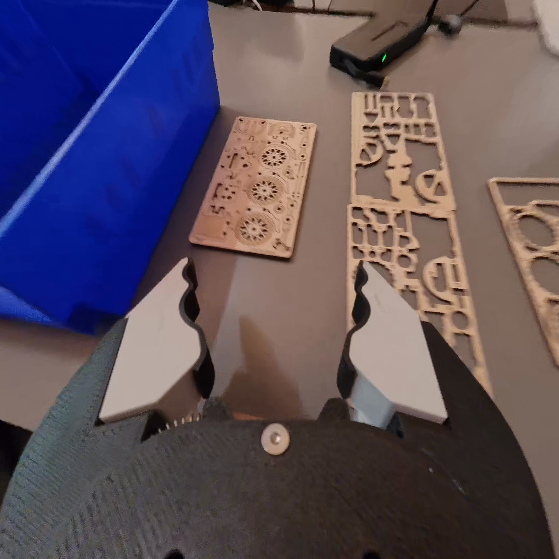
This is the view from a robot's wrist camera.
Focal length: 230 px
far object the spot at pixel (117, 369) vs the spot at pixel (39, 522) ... the spot at pixel (117, 369)
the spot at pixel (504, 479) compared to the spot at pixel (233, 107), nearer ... the spot at pixel (504, 479)
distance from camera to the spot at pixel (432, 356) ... 7.3 cm
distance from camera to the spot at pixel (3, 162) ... 24.3 cm
